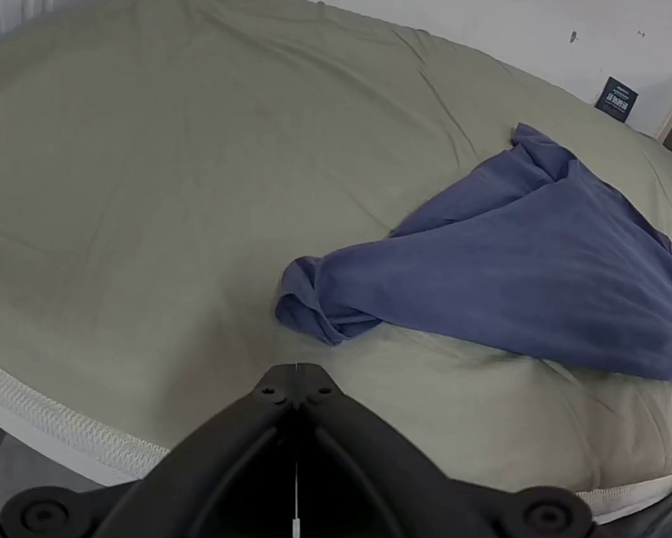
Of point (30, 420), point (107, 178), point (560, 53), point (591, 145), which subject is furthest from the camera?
point (560, 53)

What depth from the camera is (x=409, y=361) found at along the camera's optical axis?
256 mm

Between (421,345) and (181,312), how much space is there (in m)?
0.173

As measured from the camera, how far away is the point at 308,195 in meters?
0.333

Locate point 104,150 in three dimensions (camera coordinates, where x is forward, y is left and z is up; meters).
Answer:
(0.299, 0.231, 0.113)

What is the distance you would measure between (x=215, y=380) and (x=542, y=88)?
1.104 m

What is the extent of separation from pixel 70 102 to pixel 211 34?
1.020 ft

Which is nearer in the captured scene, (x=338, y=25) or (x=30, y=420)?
(x=30, y=420)

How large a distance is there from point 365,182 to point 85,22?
0.649 meters

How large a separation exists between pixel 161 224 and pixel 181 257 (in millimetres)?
38

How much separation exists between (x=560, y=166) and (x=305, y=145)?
1.243 ft

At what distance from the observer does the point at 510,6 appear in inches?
34.76

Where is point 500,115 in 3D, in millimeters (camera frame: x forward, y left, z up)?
(593, -315, 272)

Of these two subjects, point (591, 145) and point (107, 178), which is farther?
point (591, 145)

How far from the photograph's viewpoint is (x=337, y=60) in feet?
1.826

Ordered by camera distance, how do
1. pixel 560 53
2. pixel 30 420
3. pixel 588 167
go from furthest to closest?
pixel 560 53 → pixel 588 167 → pixel 30 420

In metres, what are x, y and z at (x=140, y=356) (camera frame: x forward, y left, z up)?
(0.207, 0.122, -0.060)

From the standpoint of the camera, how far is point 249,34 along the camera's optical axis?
55.5 cm

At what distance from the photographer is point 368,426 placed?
0.268 ft

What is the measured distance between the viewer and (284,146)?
0.369 metres

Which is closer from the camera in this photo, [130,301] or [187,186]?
[130,301]

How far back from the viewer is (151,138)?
32.6 centimetres

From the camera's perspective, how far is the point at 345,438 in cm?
7.8
